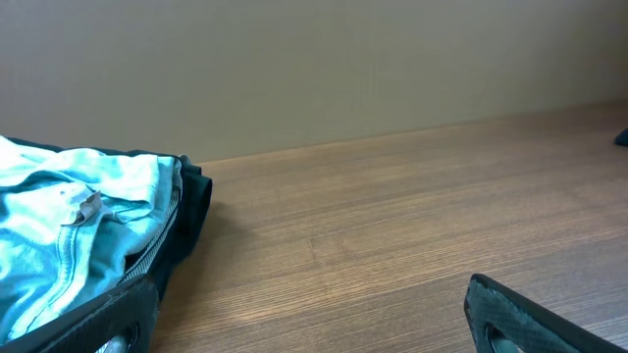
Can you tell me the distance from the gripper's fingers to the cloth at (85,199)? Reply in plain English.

Estimated at 20.3 cm.

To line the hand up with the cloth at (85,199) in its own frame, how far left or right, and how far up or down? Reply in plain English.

Move the gripper 15.9 cm left and 3.8 cm down.

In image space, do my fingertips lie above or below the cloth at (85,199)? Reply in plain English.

The fingertips appear below the cloth at (85,199) in the 2D image.

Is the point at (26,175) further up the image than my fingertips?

Yes.

